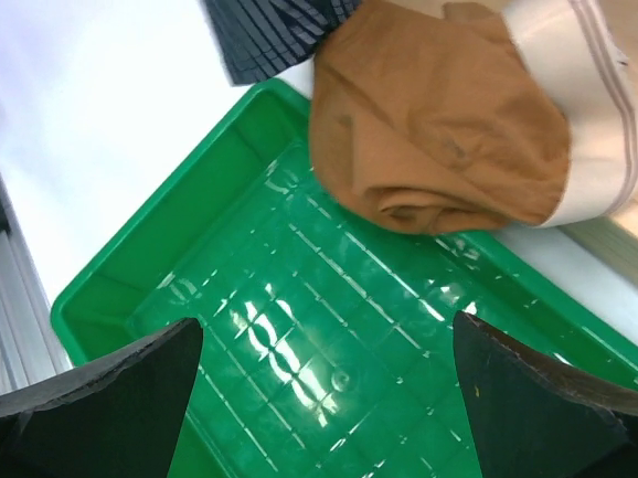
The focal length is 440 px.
Give the along-axis distance from the fingertip plane to the green tray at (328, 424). Tell me briefly.
Answer: 27 mm in the pointing direction.
